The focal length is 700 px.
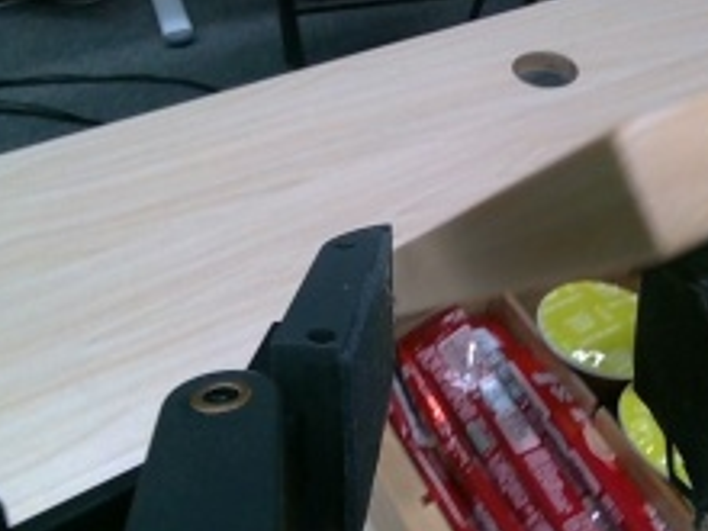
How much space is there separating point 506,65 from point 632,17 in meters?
0.14

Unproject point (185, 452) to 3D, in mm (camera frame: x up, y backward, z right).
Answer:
(-17, -66, -15)

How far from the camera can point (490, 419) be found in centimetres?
24.7

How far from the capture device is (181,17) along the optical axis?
69.67 inches

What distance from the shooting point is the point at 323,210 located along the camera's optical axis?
427 millimetres

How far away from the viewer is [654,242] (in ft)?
0.24

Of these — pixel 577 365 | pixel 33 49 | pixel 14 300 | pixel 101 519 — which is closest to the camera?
pixel 101 519

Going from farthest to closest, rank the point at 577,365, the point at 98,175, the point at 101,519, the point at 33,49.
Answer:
1. the point at 33,49
2. the point at 98,175
3. the point at 577,365
4. the point at 101,519

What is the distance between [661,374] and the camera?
86 millimetres

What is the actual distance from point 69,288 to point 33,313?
21 millimetres

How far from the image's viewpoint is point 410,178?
0.44 meters

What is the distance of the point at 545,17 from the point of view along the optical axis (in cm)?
56.2

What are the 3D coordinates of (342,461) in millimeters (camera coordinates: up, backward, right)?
(-21, -77, -1)

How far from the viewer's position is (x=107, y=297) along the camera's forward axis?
0.40 metres

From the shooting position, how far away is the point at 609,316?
0.27 m

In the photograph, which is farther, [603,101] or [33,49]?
[33,49]

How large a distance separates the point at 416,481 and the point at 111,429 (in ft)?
0.56

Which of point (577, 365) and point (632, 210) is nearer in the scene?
point (632, 210)

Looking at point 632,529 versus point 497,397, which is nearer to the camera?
point 632,529

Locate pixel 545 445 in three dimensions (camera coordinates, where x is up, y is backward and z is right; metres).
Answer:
(-0.064, -0.241, 0.068)

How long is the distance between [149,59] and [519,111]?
141.8cm

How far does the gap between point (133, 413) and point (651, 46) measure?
452mm

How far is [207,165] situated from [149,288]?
10.1 cm
